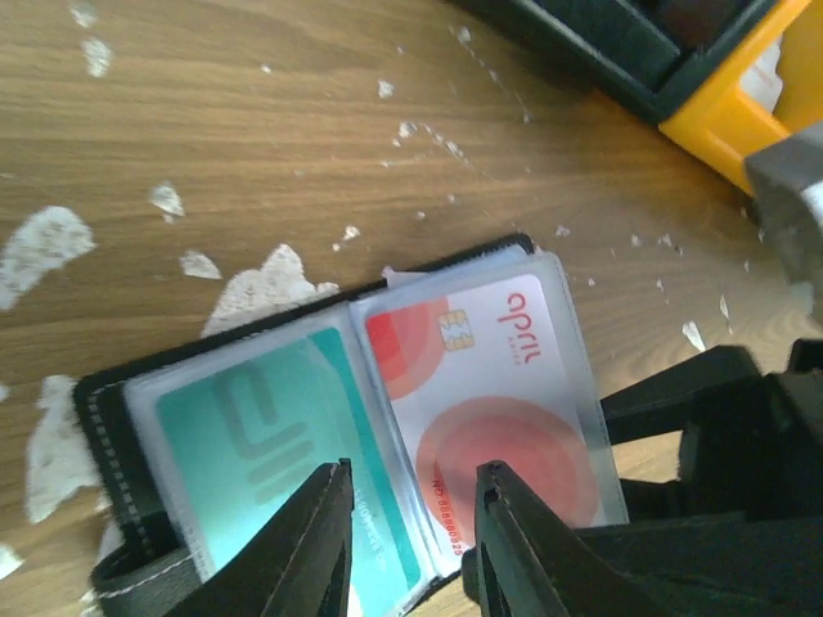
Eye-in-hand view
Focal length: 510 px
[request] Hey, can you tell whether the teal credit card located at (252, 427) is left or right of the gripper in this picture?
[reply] left
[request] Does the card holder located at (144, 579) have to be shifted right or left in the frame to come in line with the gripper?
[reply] right
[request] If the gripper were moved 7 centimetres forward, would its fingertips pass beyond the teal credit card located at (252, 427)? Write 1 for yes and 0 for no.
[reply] 1
